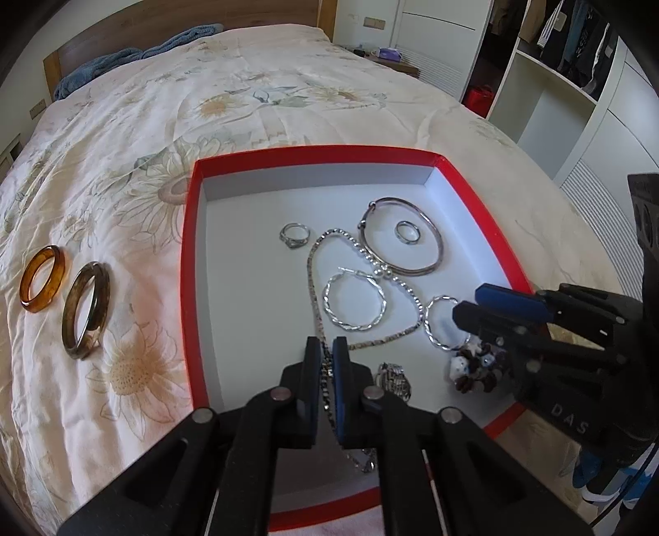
**Question:** Camera distance of the spot at (x=203, y=100)?
**Answer:** 29.9 cm

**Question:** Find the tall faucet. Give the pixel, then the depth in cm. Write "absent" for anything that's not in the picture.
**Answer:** absent

**Question:** How far away does the bed @ (x=288, y=124) sit from the point where this was shot? Write "absent" for anything that's not in the picture.
**Answer:** 24.6 cm

**Question:** At which pixel can you see a red tray, and how far away, in cm? Write "absent" for anything that's not in the picture.
**Answer:** (x=189, y=264), 11.4 cm

**Question:** Which sits closer to the camera, the spot at (x=424, y=163) or the spot at (x=204, y=319), in this frame?
**Answer:** the spot at (x=204, y=319)

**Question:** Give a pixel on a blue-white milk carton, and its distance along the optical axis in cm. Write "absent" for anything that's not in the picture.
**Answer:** absent

